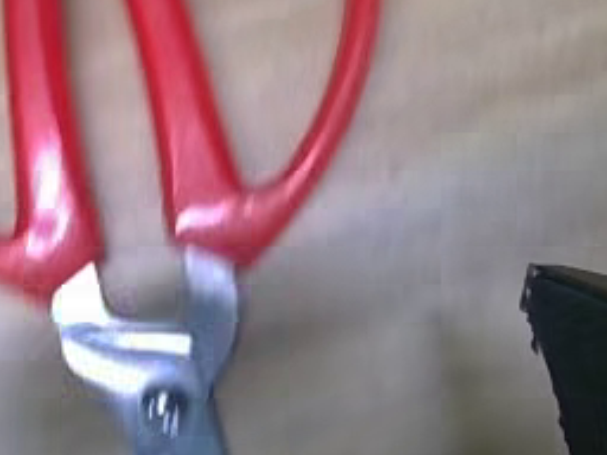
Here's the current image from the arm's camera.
Depth of the point at 572,242 from the viewer in m? Format: JSON
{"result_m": 0.145}

Could you estimate how far the red-handled scissors at 103,117 is from the camera in m? Format: JSON
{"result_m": 0.146}

Depth reading at the point at 344,449 in m? Format: JSON
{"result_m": 0.140}

